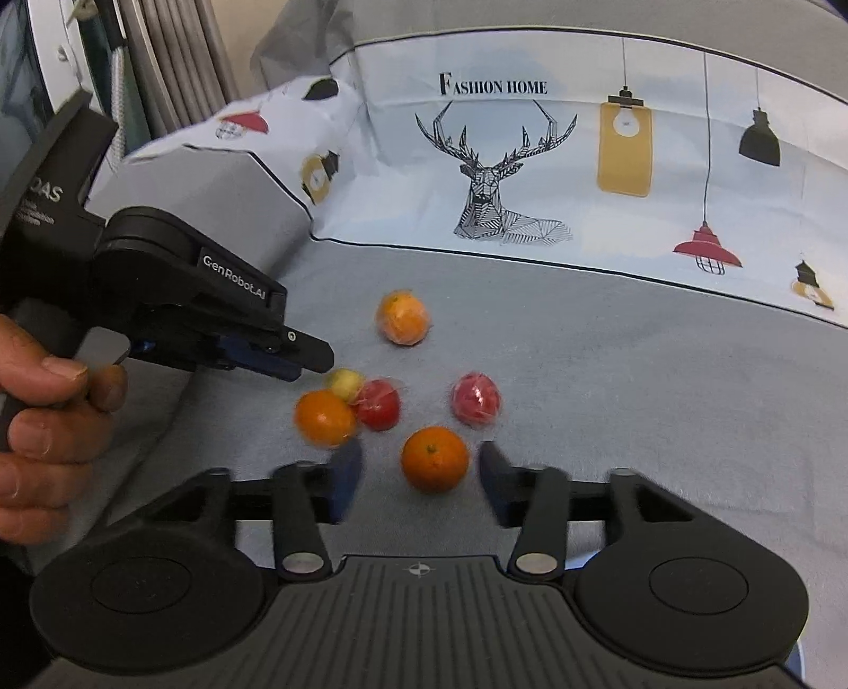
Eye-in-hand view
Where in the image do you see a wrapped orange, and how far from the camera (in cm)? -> 403,317, 28.7 centimetres
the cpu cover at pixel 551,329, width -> Not in the image.
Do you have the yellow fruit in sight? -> Yep.
